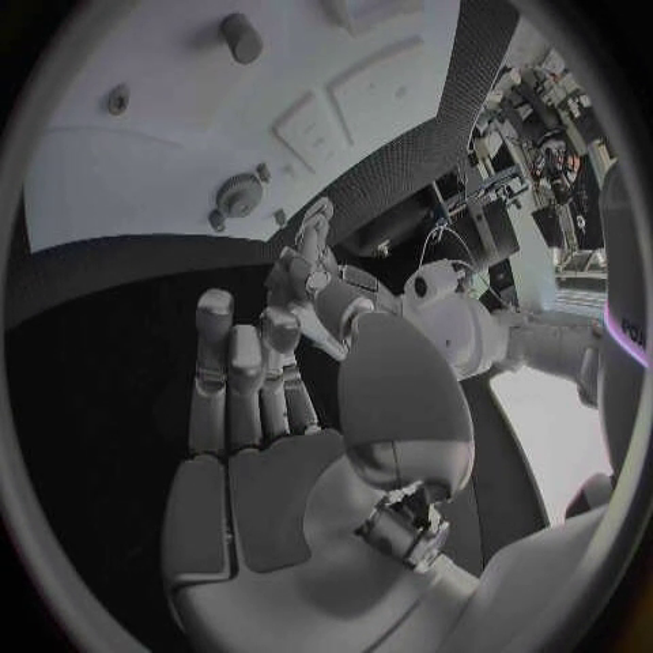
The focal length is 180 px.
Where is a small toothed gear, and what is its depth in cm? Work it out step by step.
Location: (238, 196)
Edges: (239, 174), (239, 216)
Span in pixels = 216 - 174 = 42 px
Actual span ≈ 4.3 cm
Distance from the camera = focal length * actual span / span in pixels = 180 * 4.3 / 42 = 18.4 cm
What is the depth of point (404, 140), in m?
0.249
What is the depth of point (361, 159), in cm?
26.6
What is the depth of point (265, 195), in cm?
23.7
